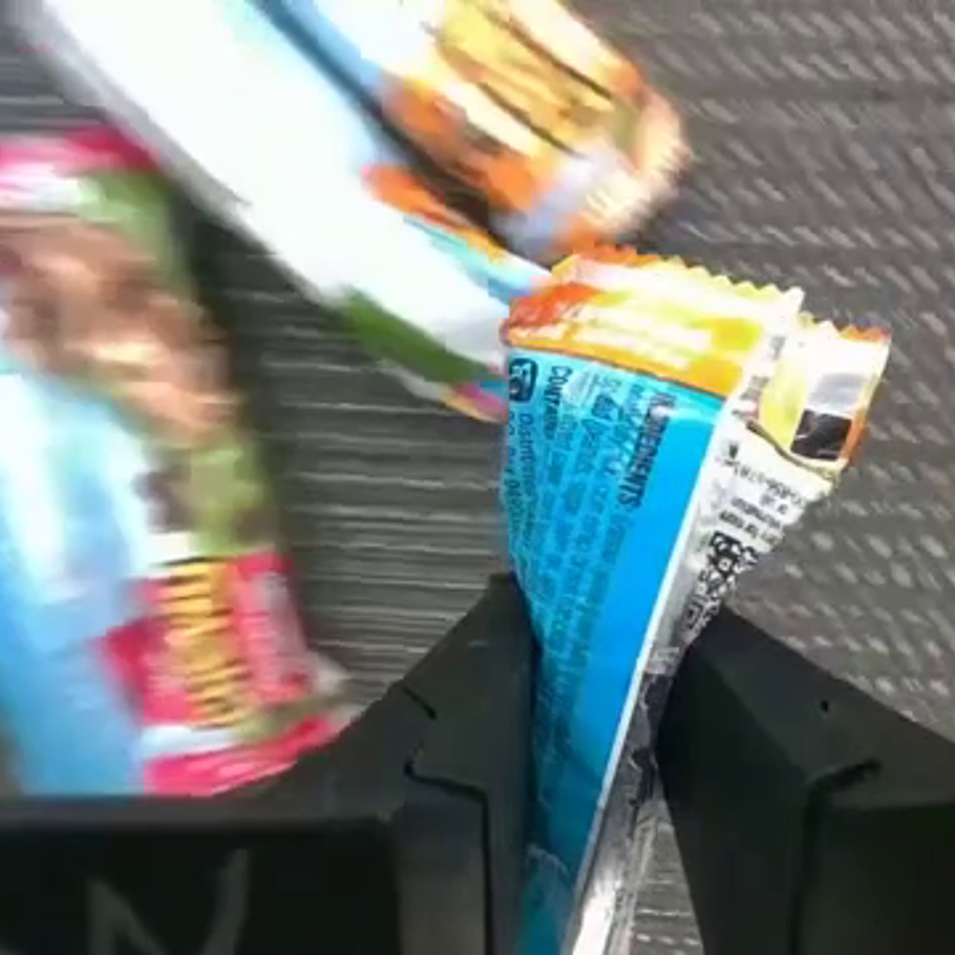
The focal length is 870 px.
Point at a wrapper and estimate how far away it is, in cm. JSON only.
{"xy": [293, 168], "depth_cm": 13.5}
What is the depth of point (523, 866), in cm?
8.4
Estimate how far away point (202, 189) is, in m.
0.141
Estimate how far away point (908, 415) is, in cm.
15.8
